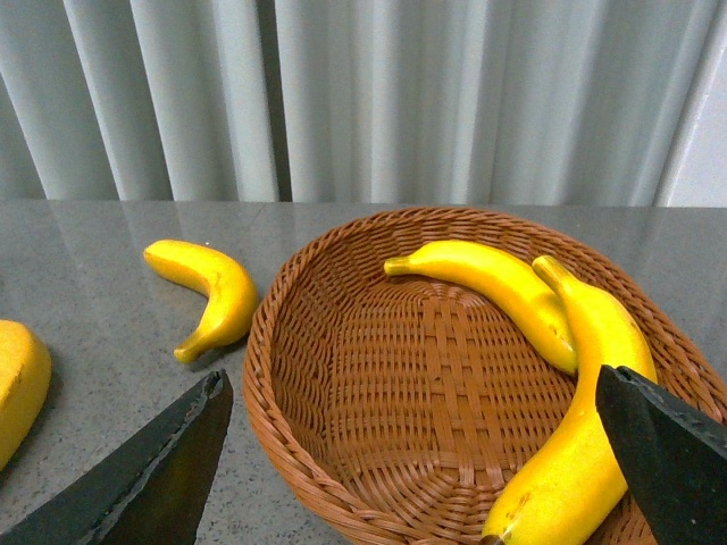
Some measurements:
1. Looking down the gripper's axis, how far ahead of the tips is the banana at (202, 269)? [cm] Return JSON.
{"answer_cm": 26.8}
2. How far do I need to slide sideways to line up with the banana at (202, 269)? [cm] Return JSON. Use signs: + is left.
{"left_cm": 14.9}
